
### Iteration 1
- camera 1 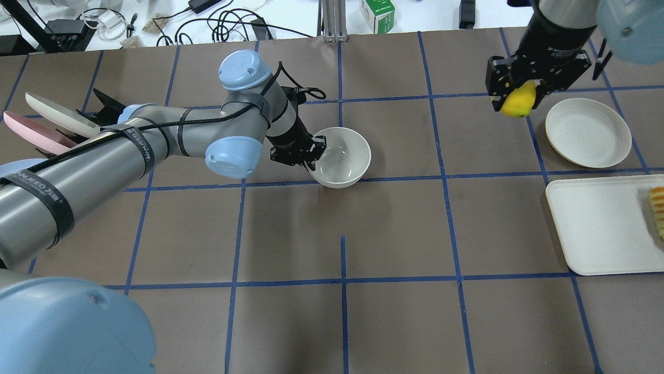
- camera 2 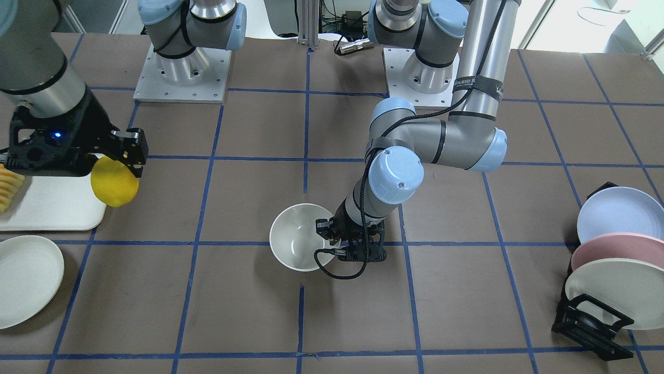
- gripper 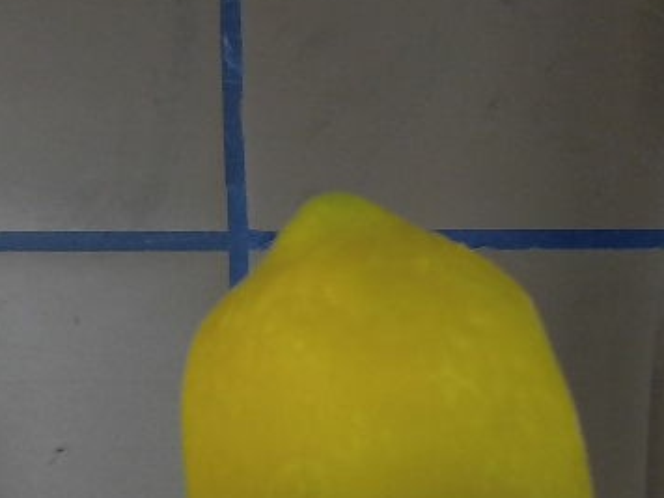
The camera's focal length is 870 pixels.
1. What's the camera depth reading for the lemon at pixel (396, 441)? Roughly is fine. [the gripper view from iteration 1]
The photo places the lemon at pixel (396, 441) at a depth of 12 cm.

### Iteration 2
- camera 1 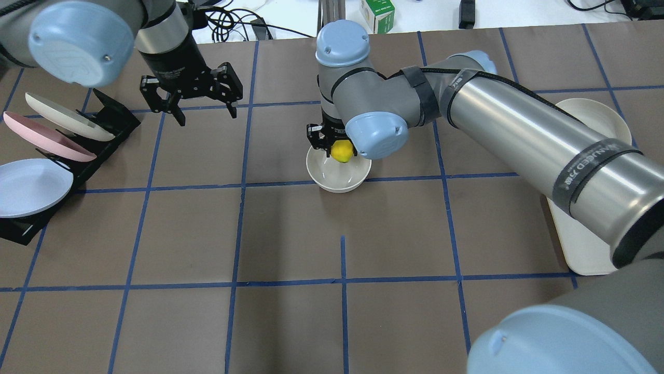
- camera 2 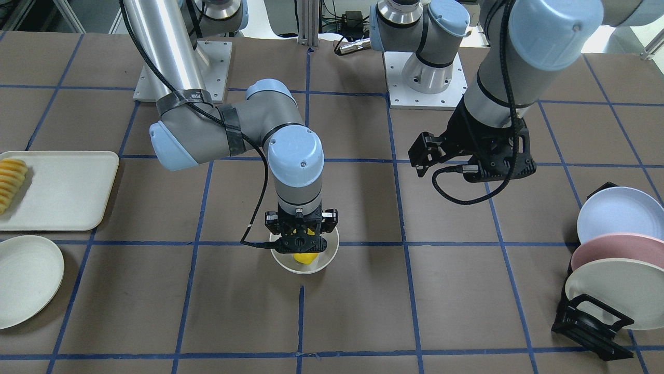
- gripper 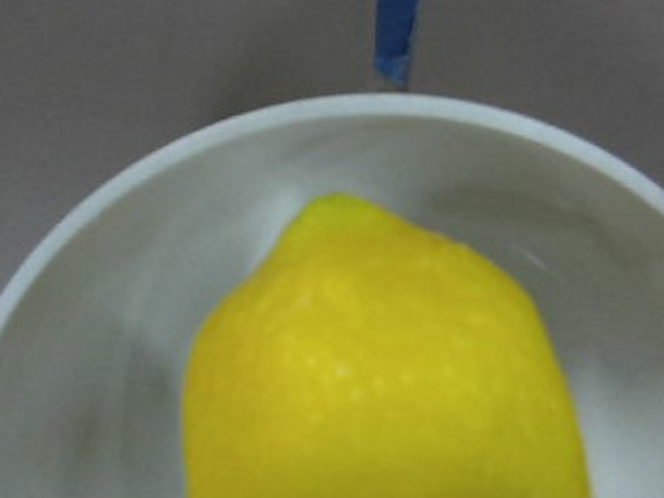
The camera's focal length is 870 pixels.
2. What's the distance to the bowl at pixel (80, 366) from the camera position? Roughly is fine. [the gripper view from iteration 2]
The distance between the lens and the bowl at pixel (80, 366) is 18 cm.
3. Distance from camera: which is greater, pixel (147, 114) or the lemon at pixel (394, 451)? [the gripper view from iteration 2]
Of pixel (147, 114) and the lemon at pixel (394, 451), the one with the larger depth is pixel (147, 114).
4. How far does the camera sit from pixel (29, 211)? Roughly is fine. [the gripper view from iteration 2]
The camera sees pixel (29, 211) at a depth of 21 cm.
